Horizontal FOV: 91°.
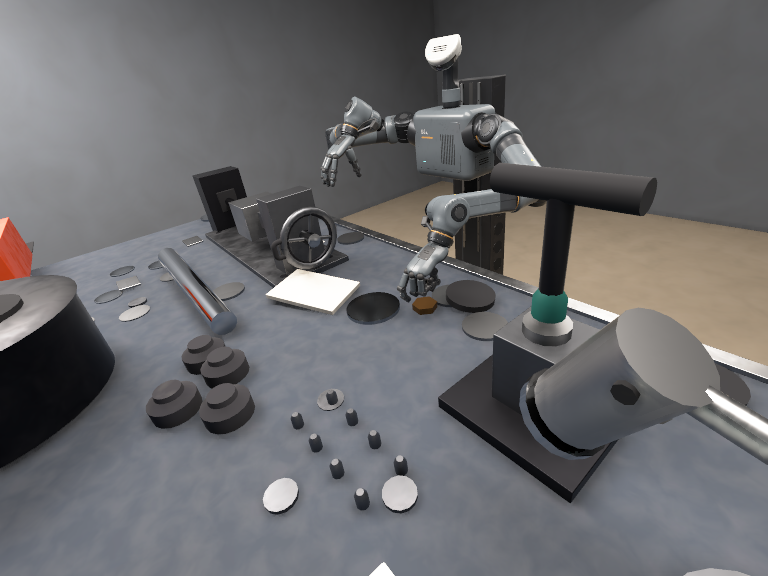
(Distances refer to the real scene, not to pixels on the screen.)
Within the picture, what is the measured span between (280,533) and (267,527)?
0.03 meters

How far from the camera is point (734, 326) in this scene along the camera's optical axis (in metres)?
1.94

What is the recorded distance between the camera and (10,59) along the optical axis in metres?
2.29

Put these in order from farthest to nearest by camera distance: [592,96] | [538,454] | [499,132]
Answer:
[592,96] > [499,132] > [538,454]

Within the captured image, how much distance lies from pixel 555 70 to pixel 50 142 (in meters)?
3.99

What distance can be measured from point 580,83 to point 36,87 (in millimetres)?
4044

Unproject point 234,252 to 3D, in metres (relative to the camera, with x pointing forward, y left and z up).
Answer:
(1.500, 0.595, 0.141)

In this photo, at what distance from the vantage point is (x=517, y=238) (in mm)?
3166

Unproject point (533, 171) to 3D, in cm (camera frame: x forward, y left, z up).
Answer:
(50.8, -20.2, 15.7)

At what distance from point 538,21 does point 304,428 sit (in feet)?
13.12

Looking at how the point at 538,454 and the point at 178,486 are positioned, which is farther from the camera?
the point at 178,486

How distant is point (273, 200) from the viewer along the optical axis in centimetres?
115.4

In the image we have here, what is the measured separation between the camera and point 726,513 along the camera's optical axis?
19.99 inches

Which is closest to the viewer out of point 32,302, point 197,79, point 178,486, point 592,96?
point 178,486

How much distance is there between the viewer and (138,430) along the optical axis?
76.8 centimetres

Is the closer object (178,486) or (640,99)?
(178,486)

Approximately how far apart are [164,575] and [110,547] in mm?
115

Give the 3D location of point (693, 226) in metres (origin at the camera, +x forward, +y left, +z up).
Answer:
(2.959, -2.432, 0.483)

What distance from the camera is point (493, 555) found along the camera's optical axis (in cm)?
49.9

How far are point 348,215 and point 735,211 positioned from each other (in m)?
3.35

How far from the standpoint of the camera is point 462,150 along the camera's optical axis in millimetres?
1342

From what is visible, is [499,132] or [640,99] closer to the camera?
[499,132]

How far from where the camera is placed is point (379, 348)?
2.954 ft
